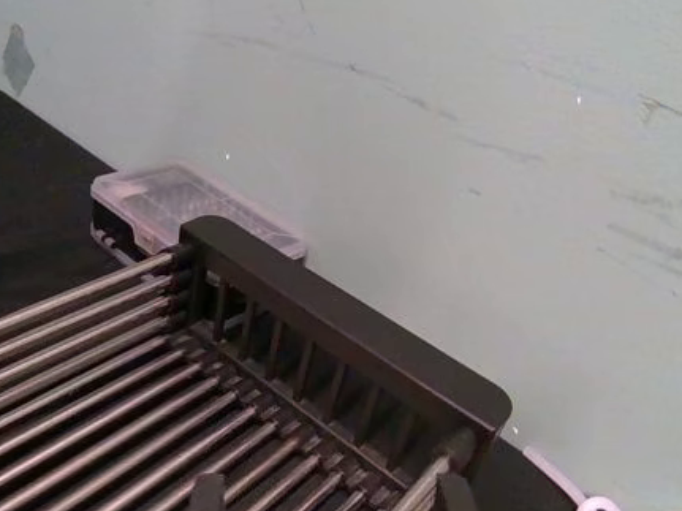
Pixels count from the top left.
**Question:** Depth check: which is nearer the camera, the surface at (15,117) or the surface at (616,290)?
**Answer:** The surface at (616,290)

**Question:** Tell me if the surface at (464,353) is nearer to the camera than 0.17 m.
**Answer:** No

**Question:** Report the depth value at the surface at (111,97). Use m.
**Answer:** 0.590 m

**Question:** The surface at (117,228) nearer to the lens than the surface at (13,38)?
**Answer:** Yes

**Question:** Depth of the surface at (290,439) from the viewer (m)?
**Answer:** 0.344 m

